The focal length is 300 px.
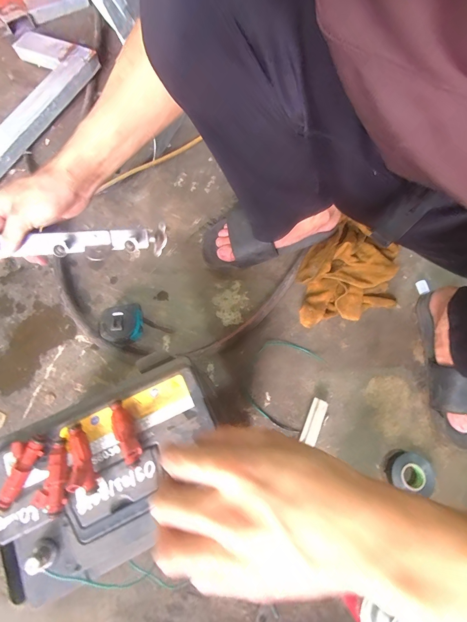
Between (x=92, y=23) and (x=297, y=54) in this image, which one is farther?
(x=92, y=23)

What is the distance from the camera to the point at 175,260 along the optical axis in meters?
0.598

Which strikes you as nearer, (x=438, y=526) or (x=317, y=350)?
(x=438, y=526)

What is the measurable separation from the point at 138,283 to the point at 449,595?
0.558 metres

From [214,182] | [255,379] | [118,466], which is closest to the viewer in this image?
[118,466]

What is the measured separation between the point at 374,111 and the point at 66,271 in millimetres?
551

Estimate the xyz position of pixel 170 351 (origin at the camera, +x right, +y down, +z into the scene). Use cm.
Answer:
(-11.2, 7.2, 54.5)

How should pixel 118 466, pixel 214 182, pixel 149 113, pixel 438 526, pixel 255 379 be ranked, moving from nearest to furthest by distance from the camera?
pixel 438 526 → pixel 118 466 → pixel 149 113 → pixel 255 379 → pixel 214 182

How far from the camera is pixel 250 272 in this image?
59.9 cm

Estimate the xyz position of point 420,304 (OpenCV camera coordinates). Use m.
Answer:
(0.362, -0.012, 0.591)

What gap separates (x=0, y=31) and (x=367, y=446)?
1282mm

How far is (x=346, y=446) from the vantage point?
507mm

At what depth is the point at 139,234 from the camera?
44.6 centimetres

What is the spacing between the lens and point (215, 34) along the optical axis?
0.650ft

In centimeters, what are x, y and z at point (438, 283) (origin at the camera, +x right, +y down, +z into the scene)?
(42.7, -5.7, 63.2)

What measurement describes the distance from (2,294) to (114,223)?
247 millimetres

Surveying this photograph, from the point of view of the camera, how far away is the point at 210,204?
644mm

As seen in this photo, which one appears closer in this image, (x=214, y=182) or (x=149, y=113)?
(x=149, y=113)

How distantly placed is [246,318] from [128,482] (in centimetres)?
33.0

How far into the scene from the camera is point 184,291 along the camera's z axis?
58.0 cm

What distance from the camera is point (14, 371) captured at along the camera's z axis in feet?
1.758

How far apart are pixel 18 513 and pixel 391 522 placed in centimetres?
34.5

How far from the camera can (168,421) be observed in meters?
0.337
